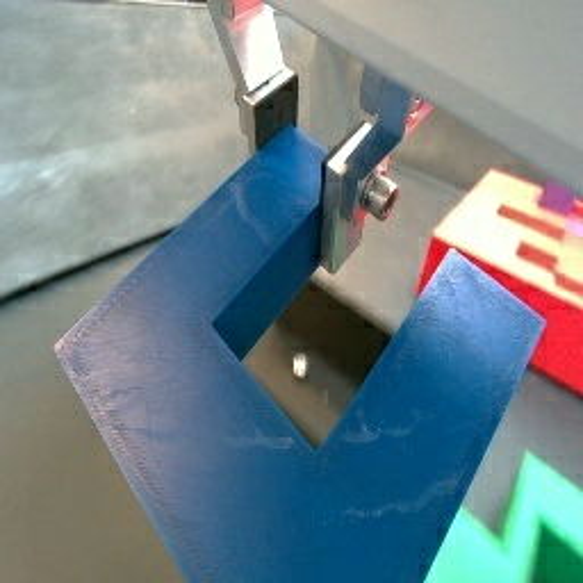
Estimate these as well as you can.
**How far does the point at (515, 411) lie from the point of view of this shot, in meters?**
0.259 m.

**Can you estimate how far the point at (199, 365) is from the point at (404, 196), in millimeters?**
477 mm.

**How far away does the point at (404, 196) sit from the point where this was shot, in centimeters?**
52.0 cm.

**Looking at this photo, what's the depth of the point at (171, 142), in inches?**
15.3 in.

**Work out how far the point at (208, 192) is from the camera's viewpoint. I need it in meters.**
0.404 m.

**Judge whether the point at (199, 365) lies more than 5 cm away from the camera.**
Yes.

